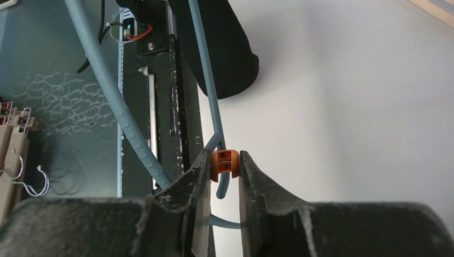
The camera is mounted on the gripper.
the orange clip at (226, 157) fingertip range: 14 millimetres
